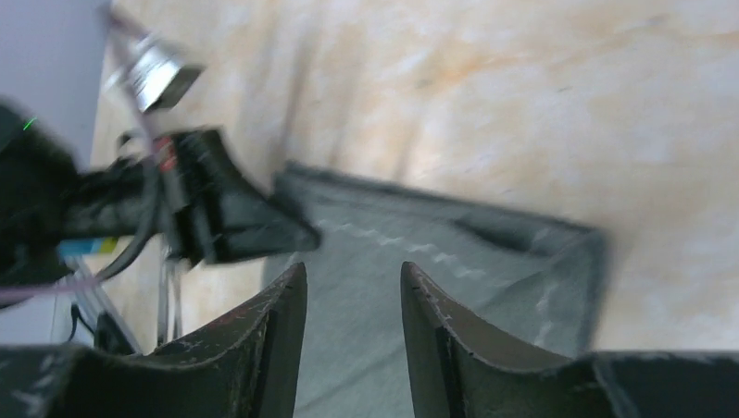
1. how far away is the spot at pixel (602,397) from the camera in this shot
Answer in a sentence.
The spot at pixel (602,397) has a depth from the camera of 3.2 cm.
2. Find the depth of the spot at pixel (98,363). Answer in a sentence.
In this image, the depth of the spot at pixel (98,363) is roughly 3.3 cm.
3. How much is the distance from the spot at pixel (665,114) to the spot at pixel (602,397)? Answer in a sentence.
The estimated distance from the spot at pixel (602,397) to the spot at pixel (665,114) is 20.5 cm.
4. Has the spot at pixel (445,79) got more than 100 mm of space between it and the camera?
yes
